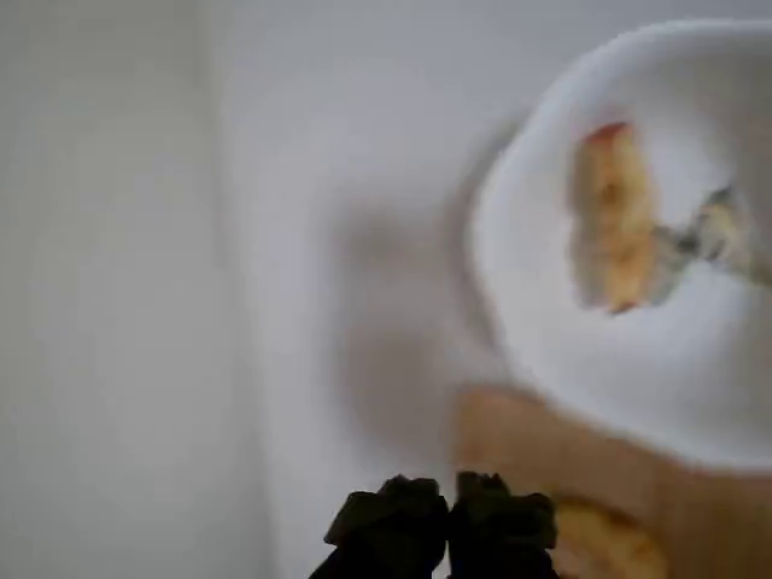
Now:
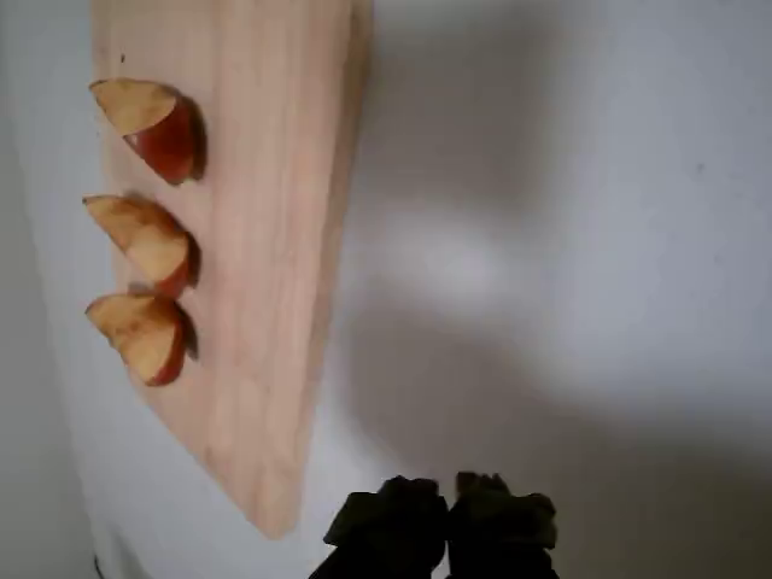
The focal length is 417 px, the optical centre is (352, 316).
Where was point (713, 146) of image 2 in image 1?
out of view
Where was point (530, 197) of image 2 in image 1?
out of view
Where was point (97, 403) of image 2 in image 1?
out of view
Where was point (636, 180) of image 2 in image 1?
out of view
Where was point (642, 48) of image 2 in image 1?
out of view
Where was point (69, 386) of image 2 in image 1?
out of view
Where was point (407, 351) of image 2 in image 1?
out of view
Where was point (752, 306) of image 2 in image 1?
out of view
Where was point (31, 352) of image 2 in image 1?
out of view
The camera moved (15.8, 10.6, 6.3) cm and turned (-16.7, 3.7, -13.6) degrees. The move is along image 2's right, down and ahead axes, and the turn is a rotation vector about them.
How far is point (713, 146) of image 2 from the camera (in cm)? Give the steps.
Same point in image 1: out of view, so can't triangulate
Estimated depth ≈ 6.1 cm
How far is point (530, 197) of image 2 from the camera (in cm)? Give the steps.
Same point in image 1: out of view, so can't triangulate
Estimated depth ≈ 7.8 cm
